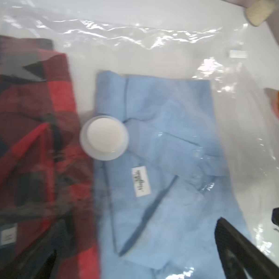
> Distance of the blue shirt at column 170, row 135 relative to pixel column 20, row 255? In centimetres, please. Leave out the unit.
19.9
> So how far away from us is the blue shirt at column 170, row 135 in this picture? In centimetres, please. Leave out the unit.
23.3
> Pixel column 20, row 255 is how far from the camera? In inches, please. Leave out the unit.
2.7
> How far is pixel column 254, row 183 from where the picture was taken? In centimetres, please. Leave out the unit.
29.1
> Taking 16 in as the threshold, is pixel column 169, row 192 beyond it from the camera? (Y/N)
N
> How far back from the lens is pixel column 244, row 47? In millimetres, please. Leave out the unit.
425
